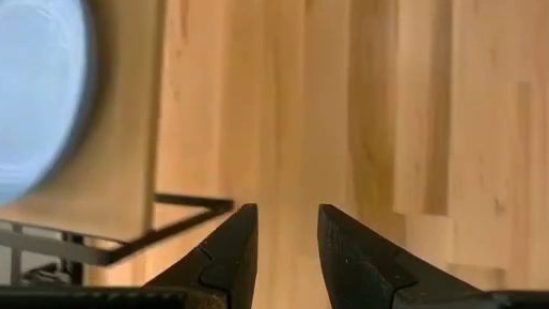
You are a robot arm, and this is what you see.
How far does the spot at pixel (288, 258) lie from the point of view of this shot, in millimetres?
I'd say 343 millimetres.
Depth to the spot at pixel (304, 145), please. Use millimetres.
Close to 343 millimetres.
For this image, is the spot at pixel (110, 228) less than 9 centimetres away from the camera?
No
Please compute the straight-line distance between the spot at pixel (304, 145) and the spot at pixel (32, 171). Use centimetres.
I get 22.8 centimetres.
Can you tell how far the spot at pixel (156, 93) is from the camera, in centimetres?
23.1 centimetres from the camera.
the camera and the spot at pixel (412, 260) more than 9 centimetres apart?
No
